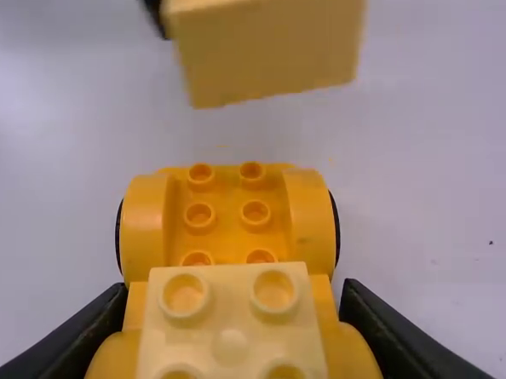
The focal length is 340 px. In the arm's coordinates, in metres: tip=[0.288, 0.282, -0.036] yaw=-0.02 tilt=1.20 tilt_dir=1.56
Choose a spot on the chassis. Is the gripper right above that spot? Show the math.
Chassis: pixel (145, 226)
Spot straight below the gripper: (236, 301)
Gap right in the picture ≈ -0.022 m
Gap up in the picture ≈ 0.008 m
Picture right, in the arm's axes = (cos(yaw), sin(yaw)) = (cos(-0.02), sin(-0.02)) = (1.000, -0.020)
Picture up, in the arm's axes = (-sin(yaw), cos(yaw)) = (0.020, 1.000)
Move = gap right * picture right + gap up * picture up = -0.022 * (1.000, -0.020) + 0.008 * (0.020, 1.000) = (-0.022, 0.008) m
Goal = tip + move = (0.288, 0.282) + (-0.022, 0.008) = (0.266, 0.290) m
Distance to move = sqrt((-0.022)^2 + 0.008^2) = 0.023 m
Lined up (within 0.02 m)? 0.023 >= 0.02, so no
